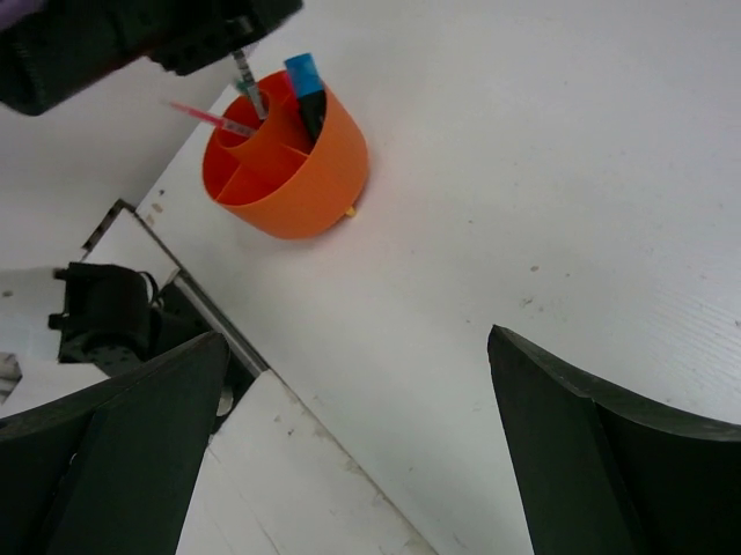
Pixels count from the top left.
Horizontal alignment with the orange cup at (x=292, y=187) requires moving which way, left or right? Looks like left.
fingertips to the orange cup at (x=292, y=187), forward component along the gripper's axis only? 22.2 cm or so.
